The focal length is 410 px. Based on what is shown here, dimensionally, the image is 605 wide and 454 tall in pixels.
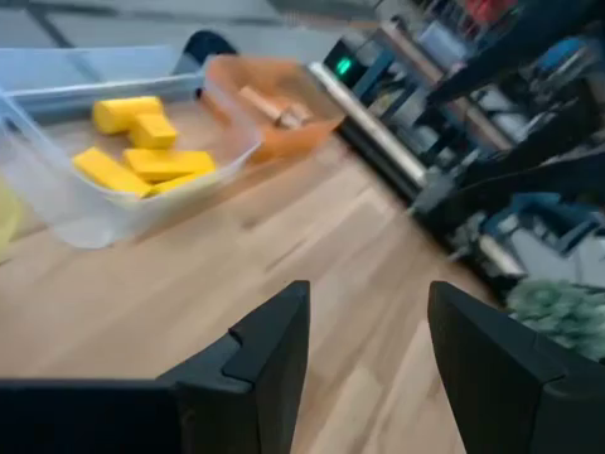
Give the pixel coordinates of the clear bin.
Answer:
(20, 76)

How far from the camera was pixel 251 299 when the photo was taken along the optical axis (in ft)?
1.284

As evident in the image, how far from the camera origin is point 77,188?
30.4cm

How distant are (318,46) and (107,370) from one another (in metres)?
3.647

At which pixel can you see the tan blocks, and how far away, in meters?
(270, 107), 0.552 meters

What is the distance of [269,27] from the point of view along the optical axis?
10.322 ft

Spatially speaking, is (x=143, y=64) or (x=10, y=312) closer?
(x=10, y=312)

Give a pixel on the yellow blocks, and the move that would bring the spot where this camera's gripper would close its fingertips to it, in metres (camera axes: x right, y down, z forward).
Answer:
(140, 144), offset (-0.177, -0.101, 0.305)

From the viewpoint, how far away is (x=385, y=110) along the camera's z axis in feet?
8.972

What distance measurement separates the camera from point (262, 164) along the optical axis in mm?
533

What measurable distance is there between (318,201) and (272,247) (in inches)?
5.16

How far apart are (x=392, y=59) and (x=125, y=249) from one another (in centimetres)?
149.9

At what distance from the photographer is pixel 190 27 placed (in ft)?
8.195

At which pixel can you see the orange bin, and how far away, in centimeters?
(299, 136), 53.4 centimeters

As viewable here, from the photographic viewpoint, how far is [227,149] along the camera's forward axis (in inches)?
19.98

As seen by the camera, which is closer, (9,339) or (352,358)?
(9,339)

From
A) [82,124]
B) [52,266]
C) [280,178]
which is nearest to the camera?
[52,266]

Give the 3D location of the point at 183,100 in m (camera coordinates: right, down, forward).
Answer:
(-0.144, -0.155, 0.515)

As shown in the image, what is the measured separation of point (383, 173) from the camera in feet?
2.311

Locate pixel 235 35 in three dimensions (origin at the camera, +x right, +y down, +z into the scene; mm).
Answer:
(-436, -1253, 2730)

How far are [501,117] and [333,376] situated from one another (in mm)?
1633
